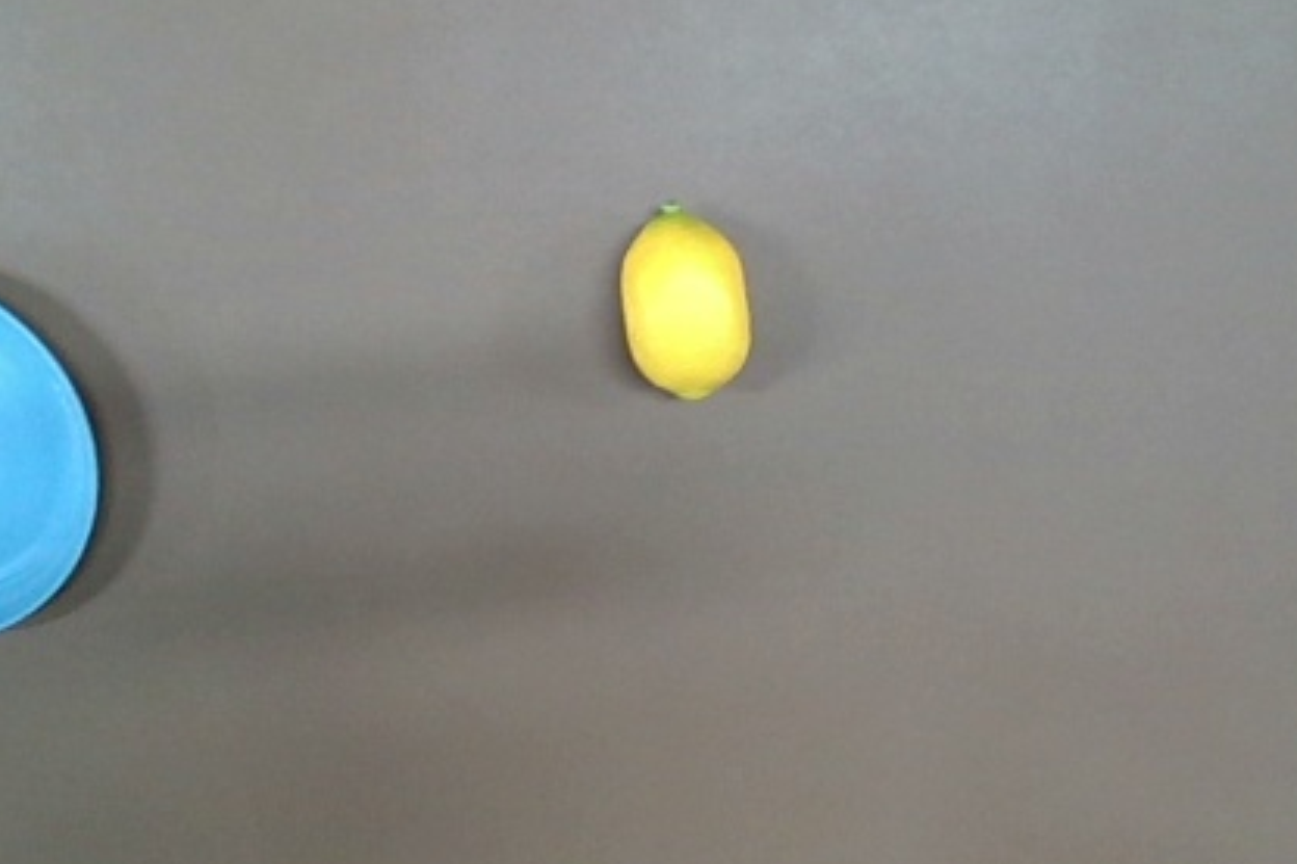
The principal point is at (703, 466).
Question: Determine the vector, in inches, from the camera's origin to the lemon, with components along x right, y up, z backward.
Answer: (-0.3, 3.0, -21.7)

